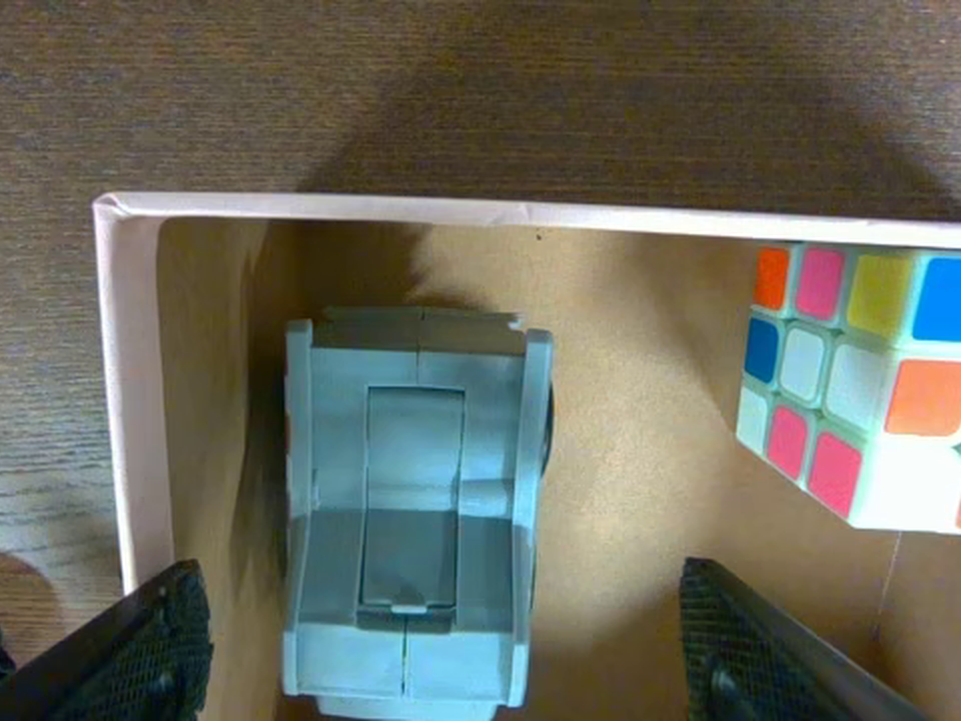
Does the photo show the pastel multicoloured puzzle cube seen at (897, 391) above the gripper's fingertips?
yes
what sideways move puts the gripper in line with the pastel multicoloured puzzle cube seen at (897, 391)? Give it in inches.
3.7 to the right
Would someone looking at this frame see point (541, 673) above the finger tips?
no
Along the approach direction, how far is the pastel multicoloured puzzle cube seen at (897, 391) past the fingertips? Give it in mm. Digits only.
42
